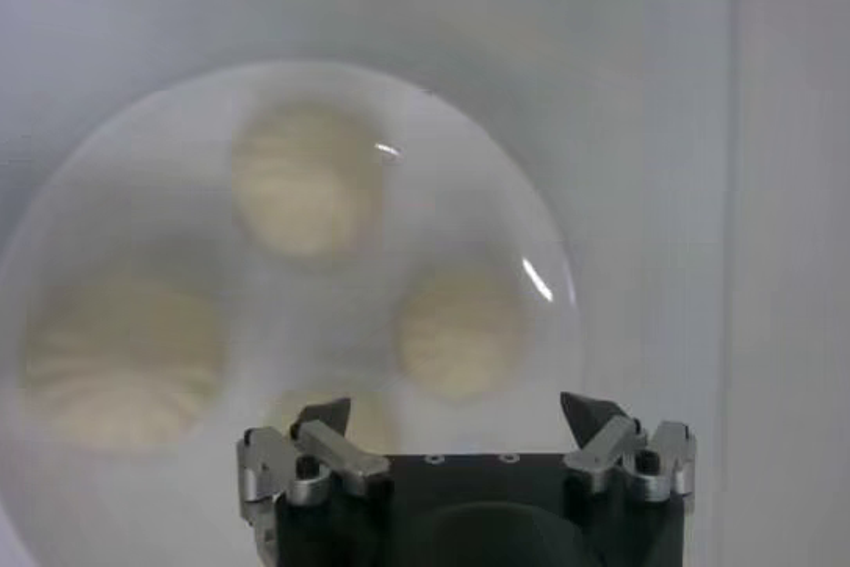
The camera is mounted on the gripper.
Operator: Check whether the width of the baozi at (461,334) is under 200 mm.
Robot: Yep.
Operator: What's the camera's distance to the baozi at (461,334)? I need it in mm. Tell me briefly.
Robot: It's about 325 mm away.
